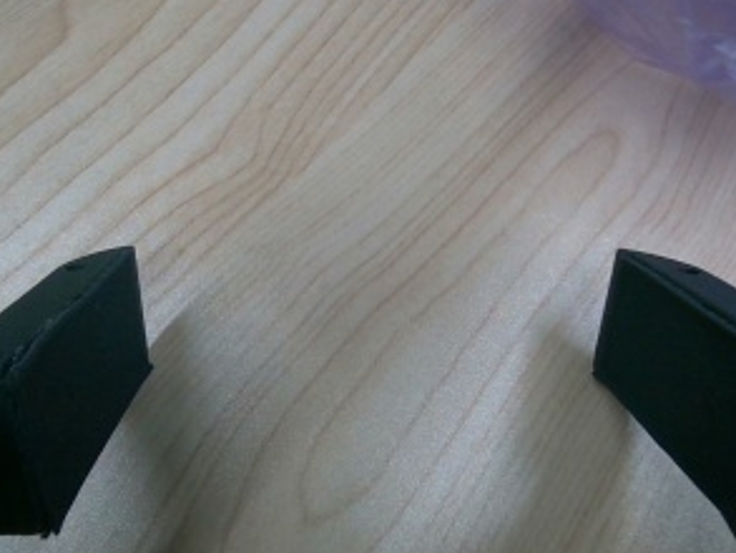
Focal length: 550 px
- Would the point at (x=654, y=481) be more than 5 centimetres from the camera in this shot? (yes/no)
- yes
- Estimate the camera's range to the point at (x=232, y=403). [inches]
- 3.8 inches from the camera.
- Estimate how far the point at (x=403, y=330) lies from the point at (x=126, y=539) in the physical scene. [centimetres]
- 6.0 centimetres
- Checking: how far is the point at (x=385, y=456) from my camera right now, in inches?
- 3.8 inches, roughly.
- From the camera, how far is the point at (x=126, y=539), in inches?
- The camera is 3.4 inches from the point at (x=126, y=539).
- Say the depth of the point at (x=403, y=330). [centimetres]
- 10.6 centimetres.
